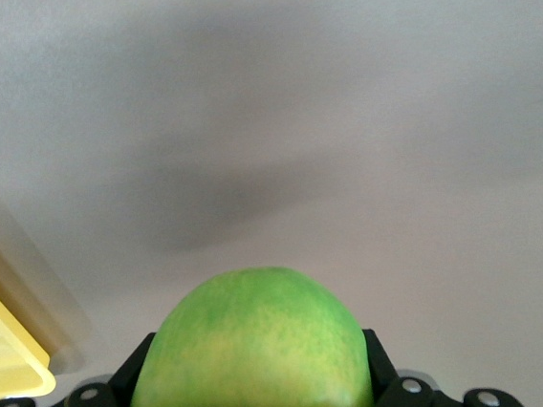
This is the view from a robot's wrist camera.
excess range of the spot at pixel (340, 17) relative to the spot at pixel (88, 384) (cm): 13.2
